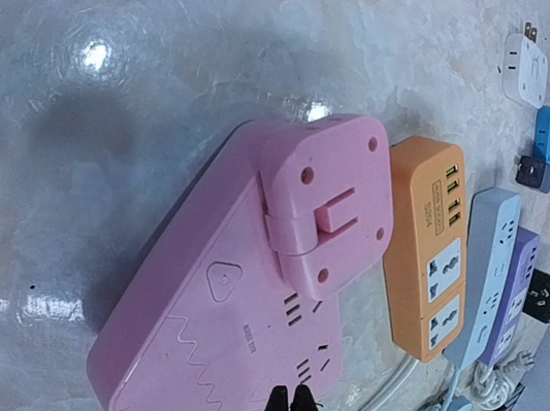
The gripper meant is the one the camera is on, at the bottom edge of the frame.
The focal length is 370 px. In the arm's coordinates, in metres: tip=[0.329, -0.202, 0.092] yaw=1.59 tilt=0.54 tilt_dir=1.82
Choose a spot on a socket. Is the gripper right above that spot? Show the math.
Socket: pixel (495, 207)
Where the gripper would land: (228, 325)
Error right in the picture ≈ 0.217 m
Error up in the picture ≈ 0.003 m
Picture right, in the arm's axes = (cos(yaw), sin(yaw)) = (cos(1.59), sin(1.59)) = (-0.019, 1.000)
Picture up, in the arm's axes = (-sin(yaw), cos(yaw)) = (-1.000, -0.019)
Move = error right × picture right + error up × picture up = 0.217 × (-0.019, 1.000) + 0.003 × (-1.000, -0.019) = (-0.007, 0.217) m
Target = tip + move = (0.329, -0.202) + (-0.007, 0.217) = (0.322, 0.015) m
Length of the move = √((-0.007)² + 0.217²) = 0.217 m
Lined up (within 0.02 m)? 0.217 ≥ 0.02, so no
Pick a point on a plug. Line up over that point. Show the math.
Plug: pixel (424, 257)
Where the gripper would land: (228, 325)
Error right in the picture ≈ 0.120 m
Error up in the picture ≈ -0.007 m, after correcting for the viewing angle (in raw pixels, the point is above the landing spot)
Picture right, in the arm's axes = (cos(yaw), sin(yaw)) = (cos(1.59), sin(1.59)) = (-0.019, 1.000)
Picture up, in the arm's axes = (-sin(yaw), cos(yaw)) = (-1.000, -0.019)
Move = error right × picture right + error up × picture up = 0.120 × (-0.019, 1.000) + (-0.007) × (-1.000, -0.019) = (0.005, 0.120) m
Target = tip + move = (0.329, -0.202) + (0.005, 0.120) = (0.334, -0.082) m
Length of the move = √(0.005² + 0.120²) = 0.120 m
Already lined up (within 0.02 m)? 0.120 ≥ 0.02, so no
